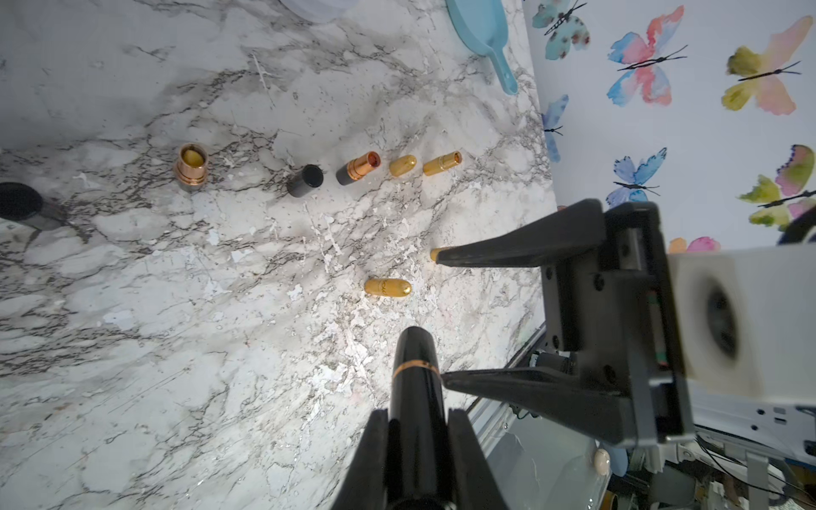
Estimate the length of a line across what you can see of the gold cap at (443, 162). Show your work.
True span ≈ 5.7 cm
Edges: (423, 171), (461, 155)
Span in the image = √((461 - 423)² + (171 - 155)²) = 41 px
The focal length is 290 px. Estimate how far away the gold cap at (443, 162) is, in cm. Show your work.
Depth = focal length · true span / span in the image = 290 · 5.7 / 41 = 40.3 cm
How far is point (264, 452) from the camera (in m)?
0.268
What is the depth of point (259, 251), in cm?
27.0
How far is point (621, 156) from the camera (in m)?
0.634
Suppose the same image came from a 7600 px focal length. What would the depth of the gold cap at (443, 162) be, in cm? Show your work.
Depth = focal length · true span / span in the image = 7600 · 5.7 / 41 = 1056.6 cm
